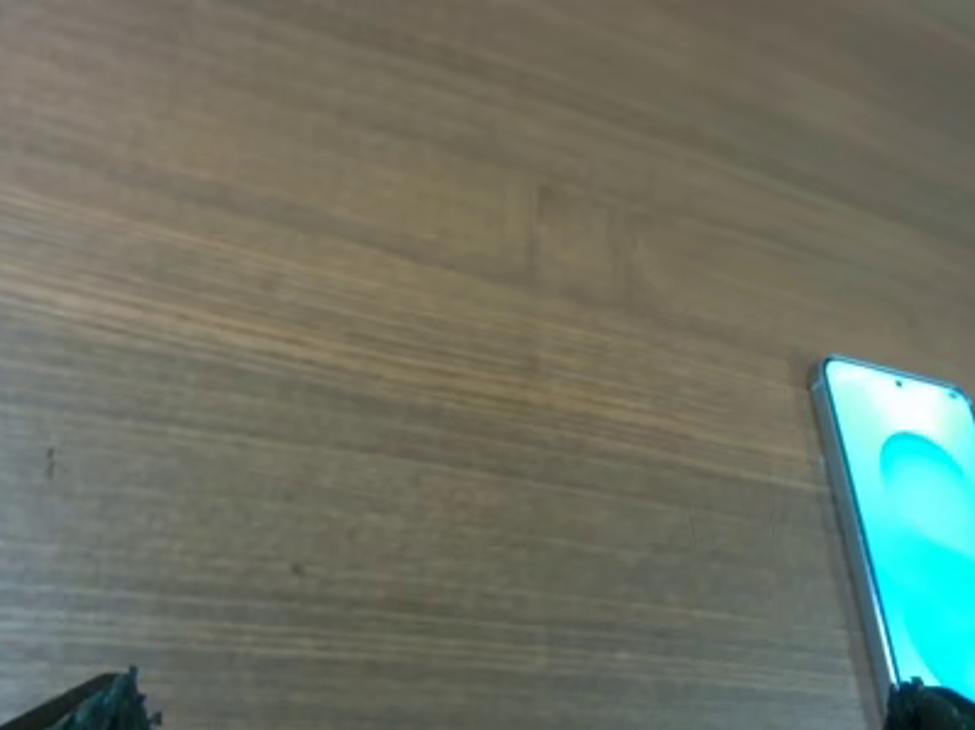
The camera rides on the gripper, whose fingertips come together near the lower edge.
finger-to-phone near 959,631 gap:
19.5 cm.
